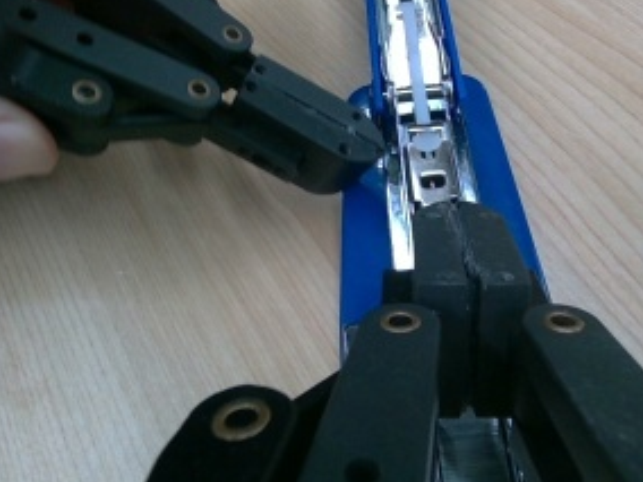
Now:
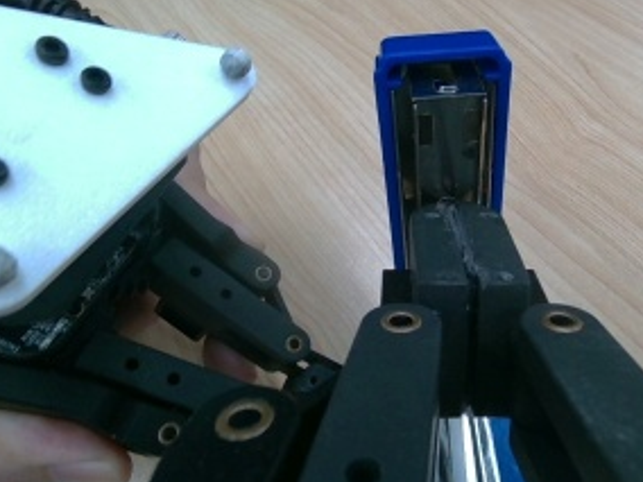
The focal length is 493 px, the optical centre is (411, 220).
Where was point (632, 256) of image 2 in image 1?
[628, 12]
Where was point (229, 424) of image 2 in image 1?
on the gripper
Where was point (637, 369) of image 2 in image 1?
on the gripper
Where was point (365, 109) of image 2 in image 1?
out of view
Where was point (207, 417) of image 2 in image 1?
on the gripper
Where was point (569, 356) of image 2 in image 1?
on the gripper
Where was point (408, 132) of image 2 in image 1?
moved
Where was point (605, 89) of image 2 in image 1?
out of view
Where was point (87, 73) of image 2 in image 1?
out of view
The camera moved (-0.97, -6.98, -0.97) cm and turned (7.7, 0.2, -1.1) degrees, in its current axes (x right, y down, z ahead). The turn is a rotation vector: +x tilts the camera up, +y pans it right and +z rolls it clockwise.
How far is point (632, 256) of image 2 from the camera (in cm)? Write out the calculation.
In image 1: (628, 12)
Lens distortion: small
Without the rotation = (628, 12) rotated by (-7.7, -0.2, 1.1) degrees = (619, 90)
Disparity in y = 90 - 256 = -166 px
Pixels from centre = 90 - 220 = -130 px
Depth = (focal length * move down - pixels from centre * move ahead) / disparity = (493 * (-6.98) - (-130) * (-0.97)) / (-166) = (-3441.14 - 126.1) / (-166) = -3567.24 / (-166) = 21.5 cm
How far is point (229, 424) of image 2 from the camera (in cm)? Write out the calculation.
In image 1: it moves with the camera, so can't triangulate
Depth by eye: about 6.8 cm
